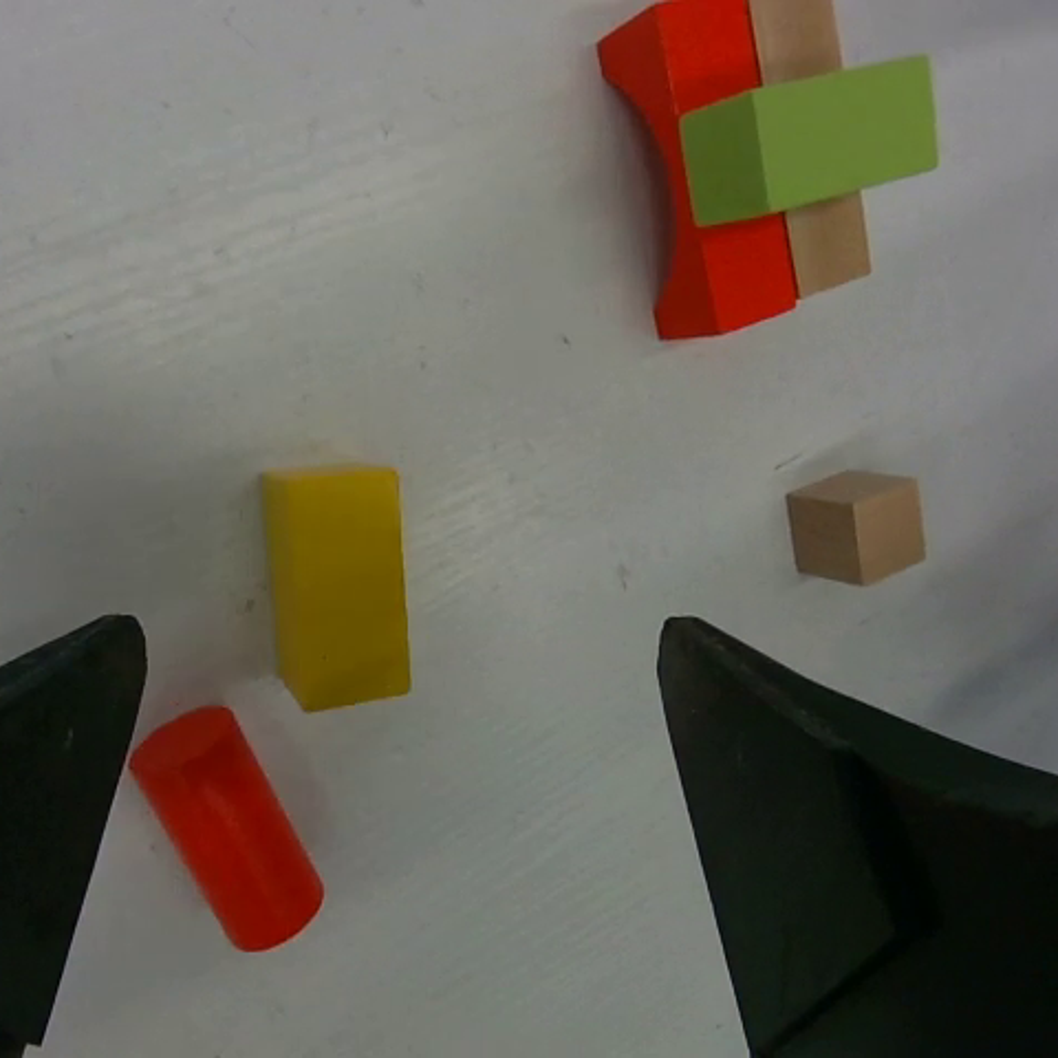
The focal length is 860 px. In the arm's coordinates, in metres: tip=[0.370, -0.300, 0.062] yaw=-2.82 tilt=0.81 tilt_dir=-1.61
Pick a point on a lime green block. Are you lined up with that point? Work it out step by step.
Lime green block: at (790, 144)
Where the gripper would land, going straight down: (328, 628)
Gap right in the image ~ 0.097 m
Gap up in the image ~ 0.108 m
Image right, in the arm's axes = (cos(yaw), sin(yaw)) = (cos(-2.82), sin(-2.82)) = (-0.949, -0.316)
Image up, in the arm's axes = (-sin(yaw), cos(yaw)) = (0.316, -0.949)
Move = gap right * image right + gap up * image up = 0.097 * (-0.949, -0.316) + 0.108 * (0.316, -0.949) = (-0.058, -0.133) m
New position = tip + move = (0.370, -0.300) + (-0.058, -0.133) = (0.312, -0.433) m
Length of the move = sqrt((-0.058)**2 + (-0.133)**2) = 0.145 m
Lined up (within 0.02 m)? 0.145 >= 0.02, so no
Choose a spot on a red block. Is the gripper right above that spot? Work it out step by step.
Red block: at (197, 770)
Where the gripper would land, going straight down: (328, 628)
Gap right in the image ~ -0.029 m
Gap up in the image ~ -0.029 m
Image right, in the arm's axes = (cos(yaw), sin(yaw)) = (cos(-2.82), sin(-2.82)) = (-0.949, -0.316)
Image up, in the arm's axes = (-sin(yaw), cos(yaw)) = (0.316, -0.949)
Move = gap right * image right + gap up * image up = -0.029 * (-0.949, -0.316) + (-0.029) * (0.316, -0.949) = (0.018, 0.037) m
New position = tip + move = (0.370, -0.300) + (0.018, 0.037) = (0.388, -0.263) m
Length of the move = sqrt(0.018**2 + 0.037**2) = 0.041 m
Lined up (within 0.02 m)? 0.041 >= 0.02, so no
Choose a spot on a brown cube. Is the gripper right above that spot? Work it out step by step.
Brown cube: at (858, 530)
Where the gripper would land, going straight down: (328, 628)
Gap right in the image ~ 0.158 m
Gap up in the image ~ 0.018 m
Image right, in the arm's axes = (cos(yaw), sin(yaw)) = (cos(-2.82), sin(-2.82)) = (-0.949, -0.316)
Image up, in the arm's axes = (-sin(yaw), cos(yaw)) = (0.316, -0.949)
Move = gap right * image right + gap up * image up = 0.158 * (-0.949, -0.316) + 0.018 * (0.316, -0.949) = (-0.144, -0.067) m
New position = tip + move = (0.370, -0.300) + (-0.144, -0.067) = (0.226, -0.367) m
Length of the move = sqrt((-0.144)**2 + (-0.067)**2) = 0.159 m
Lined up (within 0.02 m)? 0.159 >= 0.02, so no
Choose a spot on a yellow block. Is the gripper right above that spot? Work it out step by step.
Yellow block: at (329, 516)
Where the gripper would land, going straight down: (328, 628)
Gap right in the image ~ 0.000 m
Gap up in the image ~ 0.025 m
Image right, in the arm's axes = (cos(yaw), sin(yaw)) = (cos(-2.82), sin(-2.82)) = (-0.949, -0.316)
Image up, in the arm's axes = (-sin(yaw), cos(yaw)) = (0.316, -0.949)
Move = gap right * image right + gap up * image up = 0.000 * (-0.949, -0.316) + 0.025 * (0.316, -0.949) = (0.008, -0.024) m
New position = tip + move = (0.370, -0.300) + (0.008, -0.024) = (0.378, -0.324) m
Length of the move = sqrt(0.008**2 + (-0.024)**2) = 0.025 m
Lined up (within 0.02 m)? 0.025 >= 0.02, so no
